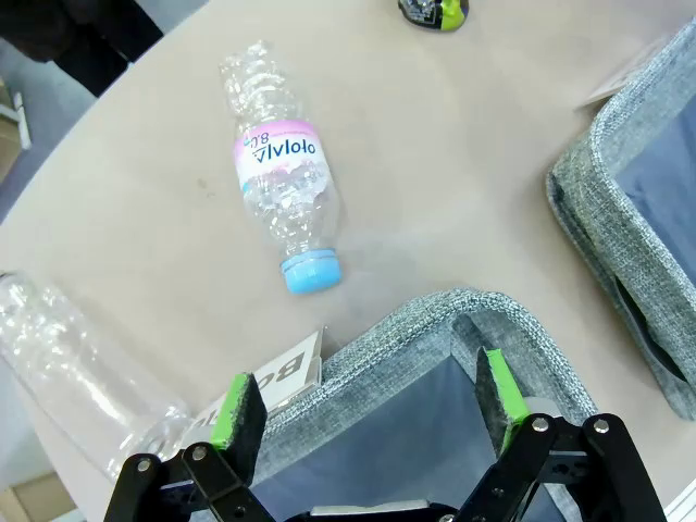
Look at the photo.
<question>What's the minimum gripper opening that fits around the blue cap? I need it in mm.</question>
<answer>approximately 32 mm</answer>
